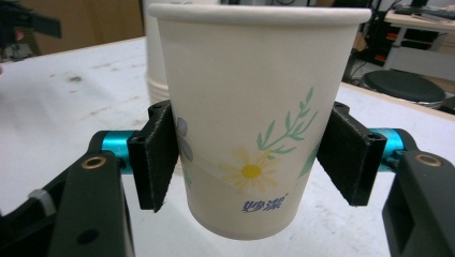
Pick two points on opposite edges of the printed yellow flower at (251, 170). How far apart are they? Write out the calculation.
Physical span ≈ 1.8 cm
Endpoints: (221, 169), (275, 172)
Span in the image = √((275 − 221)² + (172 − 169)²) = 54 px
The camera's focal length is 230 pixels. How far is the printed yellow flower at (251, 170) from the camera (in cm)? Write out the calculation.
Depth = focal length × physical span / span in the image = 230 × 1.8 / 54 = 7.7 cm
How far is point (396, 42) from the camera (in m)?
1.480
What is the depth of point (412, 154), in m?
0.065
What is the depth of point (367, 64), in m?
2.254
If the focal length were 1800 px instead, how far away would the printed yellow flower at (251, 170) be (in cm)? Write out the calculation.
Depth = focal length × physical span / span in the image = 1800 × 1.8 / 54 = 60.0 cm
